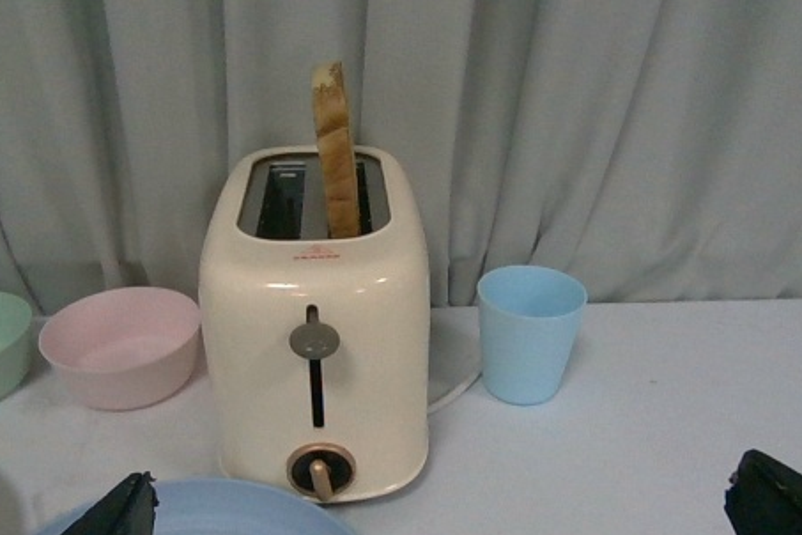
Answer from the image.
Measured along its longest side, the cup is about 0.103 meters.
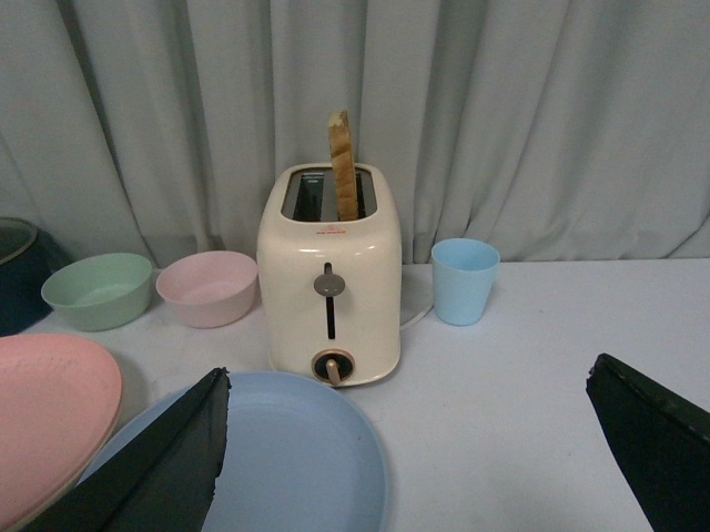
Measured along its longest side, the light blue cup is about 0.103 meters.
